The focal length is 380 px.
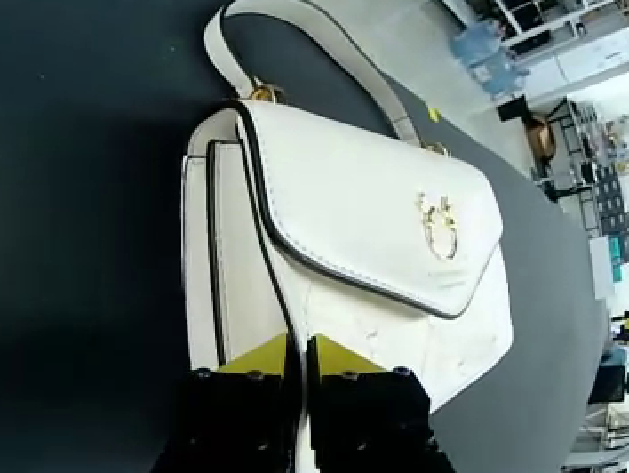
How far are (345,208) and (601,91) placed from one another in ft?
20.103

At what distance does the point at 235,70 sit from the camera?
0.566ft

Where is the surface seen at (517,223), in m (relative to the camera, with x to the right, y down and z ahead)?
(0.291, -0.014, 0.484)

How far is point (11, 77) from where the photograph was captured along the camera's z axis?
0.331 feet

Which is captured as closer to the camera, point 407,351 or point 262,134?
point 262,134

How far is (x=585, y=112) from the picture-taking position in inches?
178.47

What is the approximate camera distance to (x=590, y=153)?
14.719 feet

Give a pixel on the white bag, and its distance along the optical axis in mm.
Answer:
(356, 237), 137 mm

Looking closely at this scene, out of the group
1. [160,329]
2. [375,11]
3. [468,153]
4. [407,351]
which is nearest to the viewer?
[160,329]

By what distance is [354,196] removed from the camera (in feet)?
0.468

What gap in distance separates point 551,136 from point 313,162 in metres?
6.067

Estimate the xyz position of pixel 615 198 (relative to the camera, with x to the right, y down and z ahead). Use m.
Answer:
(4.374, -0.435, 4.143)

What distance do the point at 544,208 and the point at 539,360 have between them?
1.089 feet

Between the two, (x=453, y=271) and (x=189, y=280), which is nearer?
(x=189, y=280)

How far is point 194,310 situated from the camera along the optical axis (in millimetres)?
128

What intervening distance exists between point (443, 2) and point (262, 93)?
4.125 m

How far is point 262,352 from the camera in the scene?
0.346 ft

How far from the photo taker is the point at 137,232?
0.441ft
